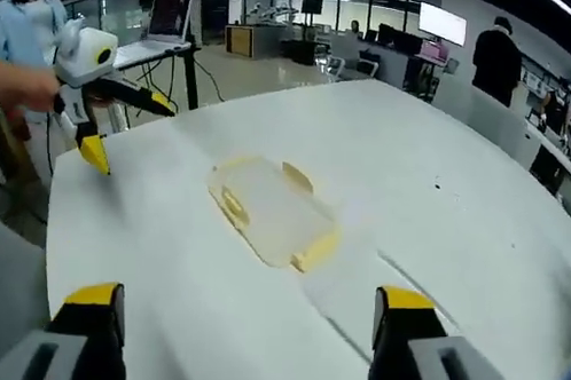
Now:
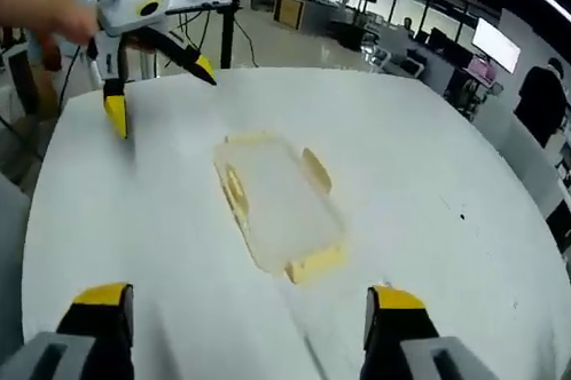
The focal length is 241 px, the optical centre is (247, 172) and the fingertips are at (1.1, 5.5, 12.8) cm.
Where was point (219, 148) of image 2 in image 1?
[210, 176]
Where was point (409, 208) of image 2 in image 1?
[389, 191]
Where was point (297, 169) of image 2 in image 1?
[281, 181]
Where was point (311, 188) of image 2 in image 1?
[296, 193]
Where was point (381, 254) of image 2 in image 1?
[373, 233]
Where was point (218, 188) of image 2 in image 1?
[217, 209]
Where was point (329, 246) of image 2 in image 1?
[324, 236]
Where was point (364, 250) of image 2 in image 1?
[356, 233]
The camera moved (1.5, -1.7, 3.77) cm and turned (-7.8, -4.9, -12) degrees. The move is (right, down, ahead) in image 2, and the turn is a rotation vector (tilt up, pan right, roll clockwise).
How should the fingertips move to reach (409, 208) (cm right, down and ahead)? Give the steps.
Same point in image 1: (389, 191)
Lens distortion: large, but it has little effect on this depth
Without the rotation = (389, 191) rotated by (7.8, 4.9, 12) degrees = (412, 191)
Disparity in y = 191 - 208 = -17 px
Pixels from centre = 191 - 172 = 19 px
Depth = (focal length * move down - pixels from centre * move ahead) / disparity = (241 * (-1.7) - 19 * 3.77) / (-17) = (-409.7 - 71.63) / (-17) = -481.33 / (-17) = 28.3 cm
Right of the camera ~ 23.0 cm
Down from the camera ~ 5.2 cm
From the fingertips = (right, down, depth) - fingertips = (23.0, 5.2, 28.3) - (1.1, 5.5, 12.8) = (21.9, -0.3, 15.5) cm
Would closing now pinch that exact spot? no
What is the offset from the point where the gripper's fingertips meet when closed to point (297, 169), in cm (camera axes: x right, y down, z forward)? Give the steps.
Same point in image 1: (281, 181)
Lens distortion: small
Without the rotation = (281, 181) rotated by (7.8, 4.9, 12) degrees = (303, 157)
Disparity in y = 157 - 169 = -12 px
Pixels from centre = 157 - 172 = -15 px
Depth = (focal length * move down - pixels from centre * move ahead) / disparity = (241 * (-1.7) - (-15) * 3.77) / (-12) = (-409.7 - (-56.55)) / (-12) = -353.15 / (-12) = 29.4 cm
Right of the camera = (x - centre x) * depth / focal length = (297 - 247) * 29.4 / 241 = 6.1 cm
Down from the camera = (y - centre y) * depth / focal length = (169 - 172) * 29.4 / 241 = -0.4 cm
From the fingertips = (right, down, depth) - fingertips = (6.1, -0.4, 29.4) - (1.1, 5.5, 12.8) = (5.0, -5.9, 16.6) cm
Would closing now pinch that exact spot? no
